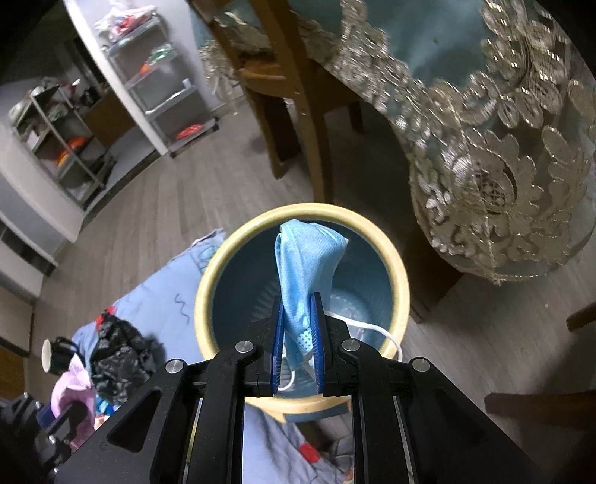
nearer of point 372,378 and point 230,290: point 372,378
3D distance between point 460,194 and point 230,290: 31 centimetres
point 450,226 to point 460,194 depth separation: 4 centimetres
point 372,378 / point 450,226 distance: 17 centimetres
point 411,129 camera range: 16 centimetres
